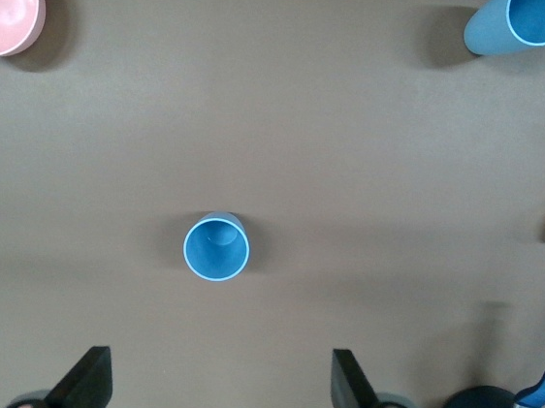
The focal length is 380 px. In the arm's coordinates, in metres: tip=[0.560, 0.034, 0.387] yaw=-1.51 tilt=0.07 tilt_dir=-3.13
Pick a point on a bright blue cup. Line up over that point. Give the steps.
Bright blue cup: at (216, 248)
Where the gripper would land: (240, 212)
Error right in the image ~ -0.035 m
Error up in the image ~ -0.049 m
Image right, in the arm's axes = (cos(yaw), sin(yaw)) = (cos(-1.51), sin(-1.51)) = (0.061, -0.998)
Image up, in the arm's axes = (-sin(yaw), cos(yaw)) = (0.998, 0.061)
Move = error right * image right + error up * image up = -0.035 * (0.061, -0.998) + (-0.049) * (0.998, 0.061) = (-0.051, 0.032) m
New position = tip + move = (0.560, 0.034) + (-0.051, 0.032) = (0.509, 0.066) m
Length of the move = sqrt((-0.051)**2 + 0.032**2) = 0.060 m
Lined up before the move (within 0.02 m)? 0.060 >= 0.02, so no
